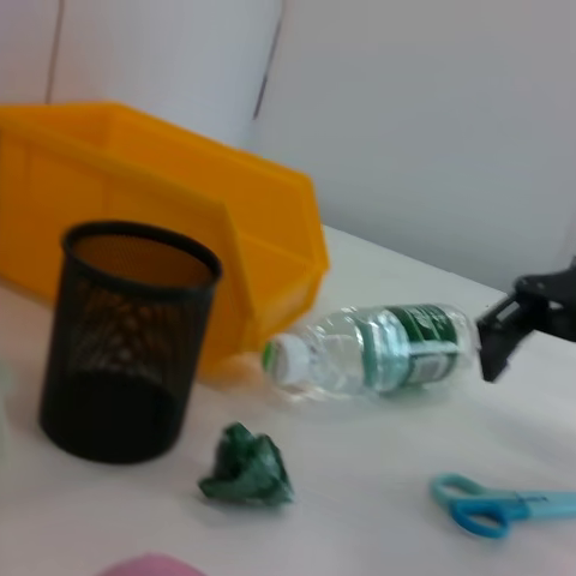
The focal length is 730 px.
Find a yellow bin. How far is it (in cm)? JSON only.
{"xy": [76, 162], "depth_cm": 46.3}
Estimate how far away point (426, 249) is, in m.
0.888
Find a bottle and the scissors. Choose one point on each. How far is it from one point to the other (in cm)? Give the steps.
Bottle: pixel (381, 351), depth ≈ 49.1 cm
Scissors: pixel (471, 503), depth ≈ 42.3 cm
Offset in the image plane ≈ 9.2 cm
Depth offset = 49.1 - 42.3 = 6.8 cm
Distance = √(offset in the image plane² + depth offset²) = √(9.2² + 6.8²) = 11.4 cm
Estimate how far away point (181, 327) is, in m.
0.364
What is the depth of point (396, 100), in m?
0.843
